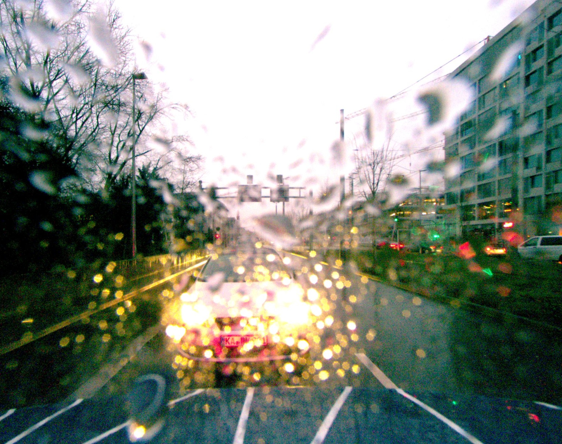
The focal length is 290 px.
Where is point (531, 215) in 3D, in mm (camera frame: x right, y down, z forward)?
(33462, -633, 42831)

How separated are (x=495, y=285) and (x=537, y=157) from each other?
43.7m

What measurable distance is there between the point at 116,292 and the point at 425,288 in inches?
374

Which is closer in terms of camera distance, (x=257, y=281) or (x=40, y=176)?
(x=257, y=281)

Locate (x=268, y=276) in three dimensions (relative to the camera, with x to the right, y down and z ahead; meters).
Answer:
(-0.27, 1.04, 5.40)

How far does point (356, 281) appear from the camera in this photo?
36.4 ft

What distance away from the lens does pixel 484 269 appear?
46.5 feet

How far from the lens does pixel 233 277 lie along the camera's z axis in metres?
6.25

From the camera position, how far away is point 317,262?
65.5 ft

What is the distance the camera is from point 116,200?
63.8 feet

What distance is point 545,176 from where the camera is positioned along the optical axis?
41398 millimetres

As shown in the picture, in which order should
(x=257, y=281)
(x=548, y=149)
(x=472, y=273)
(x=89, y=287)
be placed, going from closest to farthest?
(x=257, y=281), (x=89, y=287), (x=472, y=273), (x=548, y=149)

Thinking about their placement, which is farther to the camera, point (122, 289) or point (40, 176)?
point (122, 289)

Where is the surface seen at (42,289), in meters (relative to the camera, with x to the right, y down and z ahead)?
(-5.25, 1.47, 5.68)

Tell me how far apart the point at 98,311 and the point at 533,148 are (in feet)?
178

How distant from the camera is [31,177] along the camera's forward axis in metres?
8.46

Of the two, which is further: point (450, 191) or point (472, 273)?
point (450, 191)

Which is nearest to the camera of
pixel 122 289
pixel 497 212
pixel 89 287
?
pixel 89 287

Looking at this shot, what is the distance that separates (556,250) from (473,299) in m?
17.6

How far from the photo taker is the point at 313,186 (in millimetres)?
29483

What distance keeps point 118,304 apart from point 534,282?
12959 millimetres

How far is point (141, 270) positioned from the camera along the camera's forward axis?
1105 centimetres

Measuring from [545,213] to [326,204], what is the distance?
113 ft
